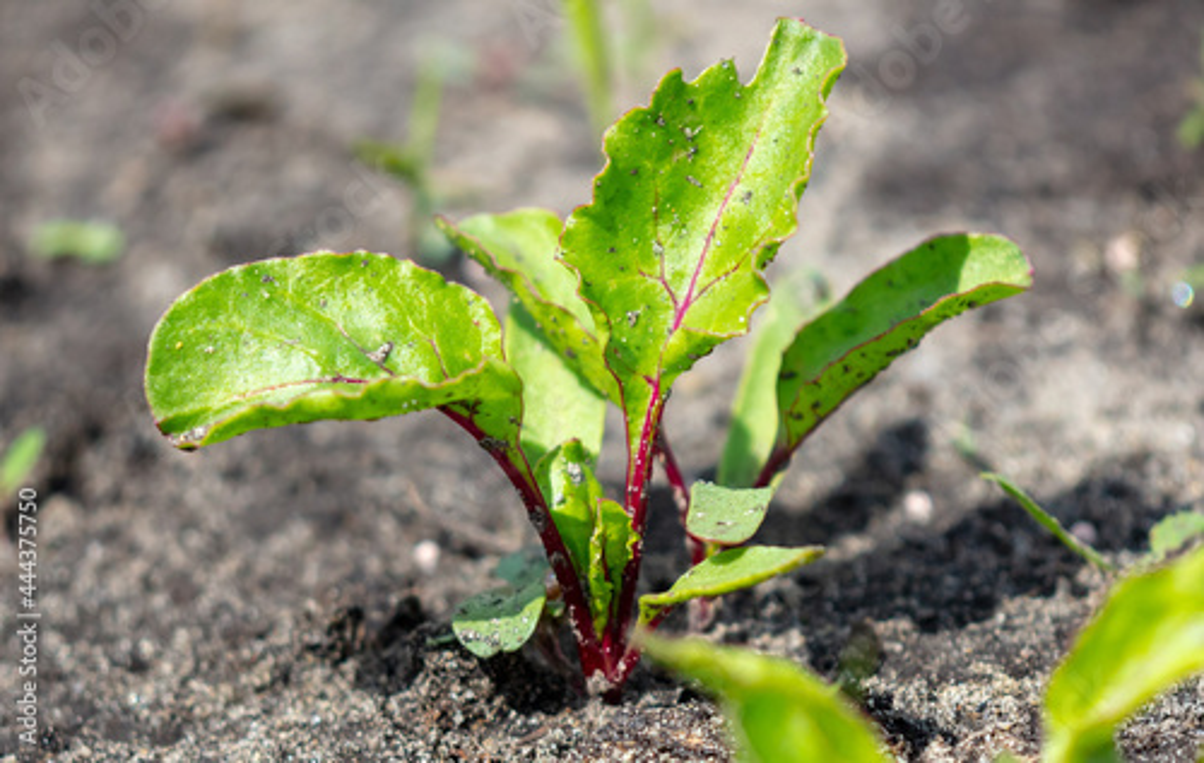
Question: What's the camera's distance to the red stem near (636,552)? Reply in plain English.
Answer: The red stem near (636,552) appears at a camera distance of 0.224 m.

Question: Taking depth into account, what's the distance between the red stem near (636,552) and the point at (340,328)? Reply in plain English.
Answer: From the red stem near (636,552) to the point at (340,328) it is 0.052 m.

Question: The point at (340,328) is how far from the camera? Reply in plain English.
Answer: In camera coordinates, the point at (340,328) has a depth of 0.215 m.

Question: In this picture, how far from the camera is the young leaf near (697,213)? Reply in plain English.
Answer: The young leaf near (697,213) has a depth from the camera of 0.220 m.

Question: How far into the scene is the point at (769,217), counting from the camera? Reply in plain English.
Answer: Looking through the camera, the point at (769,217) is about 0.215 m away.

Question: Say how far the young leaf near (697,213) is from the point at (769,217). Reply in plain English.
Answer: The young leaf near (697,213) and the point at (769,217) sit about 0.011 m from each other.

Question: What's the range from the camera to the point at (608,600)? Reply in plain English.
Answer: Along the camera's viewing axis, the point at (608,600) is 0.226 m out.

